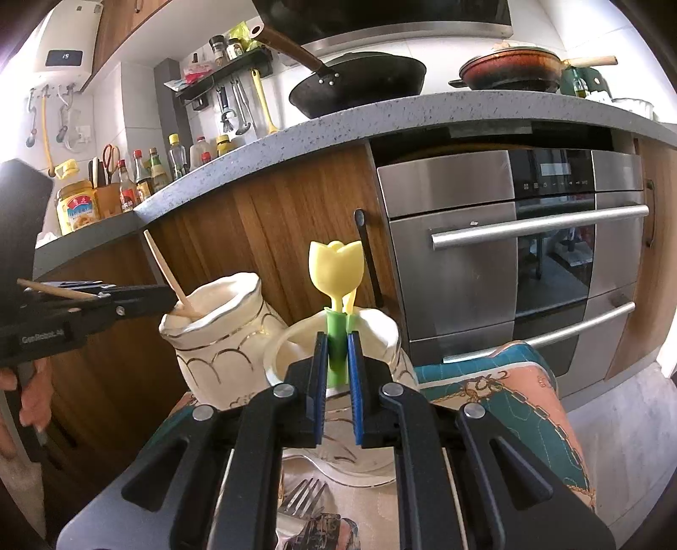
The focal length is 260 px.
(1) Find the metal fork and give the pixel.
Solution: [303, 499]
(2) Find a steel oven and give the pixel.
Solution: [508, 254]
(3) the depth at the grey counter at [381, 114], in centimetres? A rough figure will do.
Solution: 27 cm.
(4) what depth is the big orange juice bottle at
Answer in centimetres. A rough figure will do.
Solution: I don't see any big orange juice bottle in this image.
